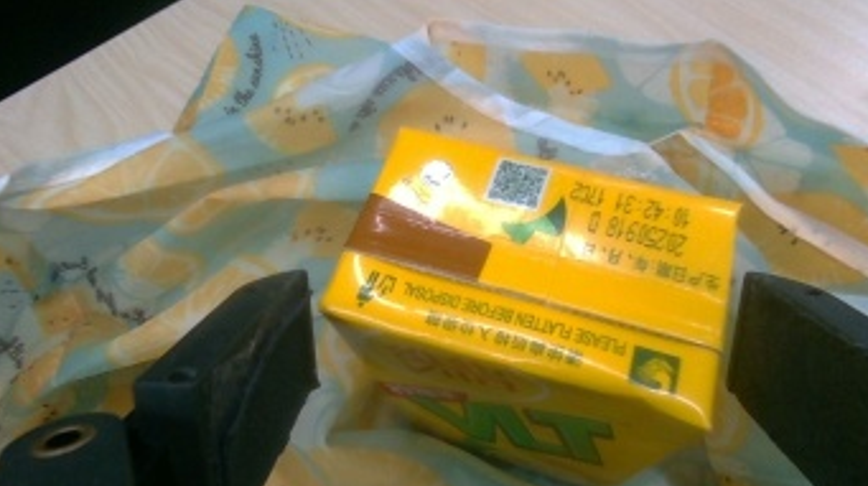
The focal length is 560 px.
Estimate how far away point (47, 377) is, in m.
0.155
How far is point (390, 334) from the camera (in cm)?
9.0
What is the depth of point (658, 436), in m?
0.093
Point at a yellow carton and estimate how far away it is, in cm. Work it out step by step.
Location: (525, 298)
Endpoints: (337, 269), (719, 357)
Size in pixels = sqrt((719 - 337)^2 + (357 - 269)^2) = 392 px
True size: about 6.2 cm
Distance = focal length * true size / size in pixels = 560 * 6.2 / 392 = 8.9 cm
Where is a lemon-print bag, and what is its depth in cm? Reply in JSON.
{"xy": [98, 248], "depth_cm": 15.9}
